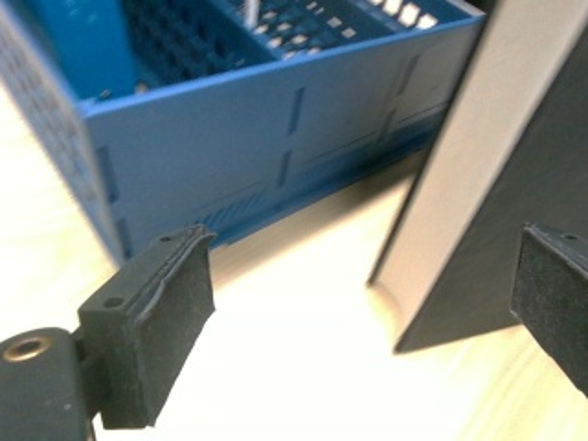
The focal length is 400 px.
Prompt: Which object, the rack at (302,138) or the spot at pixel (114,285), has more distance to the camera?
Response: The rack at (302,138).

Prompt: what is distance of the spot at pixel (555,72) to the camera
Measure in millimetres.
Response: 105 millimetres.

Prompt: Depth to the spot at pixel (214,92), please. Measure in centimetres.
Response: 14.0 centimetres.

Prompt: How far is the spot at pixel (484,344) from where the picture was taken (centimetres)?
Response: 19.8 centimetres.

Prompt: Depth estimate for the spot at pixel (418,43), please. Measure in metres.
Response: 0.201 metres.

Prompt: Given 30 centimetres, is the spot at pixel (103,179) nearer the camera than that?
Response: Yep.

